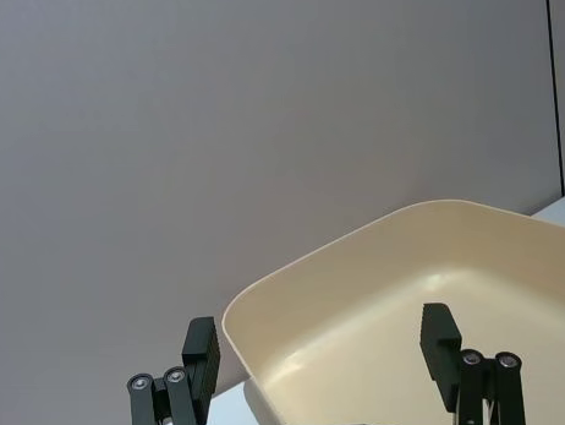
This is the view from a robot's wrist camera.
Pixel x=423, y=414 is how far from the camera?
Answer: 31.4 centimetres.
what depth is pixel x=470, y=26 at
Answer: 43.6 centimetres.
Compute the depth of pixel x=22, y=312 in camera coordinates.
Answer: 31.3 centimetres.
